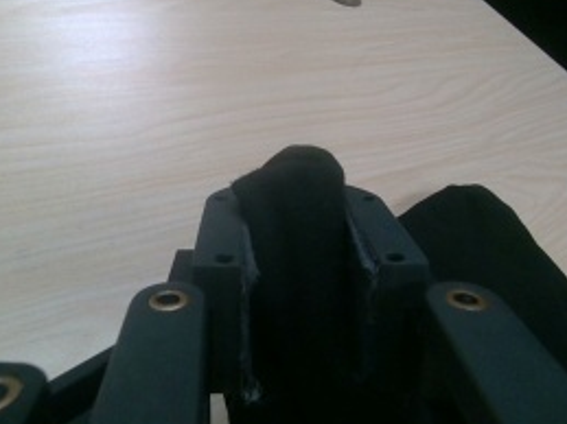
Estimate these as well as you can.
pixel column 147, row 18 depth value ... 35.4 centimeters
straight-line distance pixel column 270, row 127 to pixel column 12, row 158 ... 16.4 centimeters
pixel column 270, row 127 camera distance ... 32.8 centimeters
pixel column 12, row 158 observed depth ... 24.0 centimeters
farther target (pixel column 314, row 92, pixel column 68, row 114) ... pixel column 314, row 92
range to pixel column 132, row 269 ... 22.9 centimeters
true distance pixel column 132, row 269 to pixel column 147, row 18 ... 21.9 centimeters
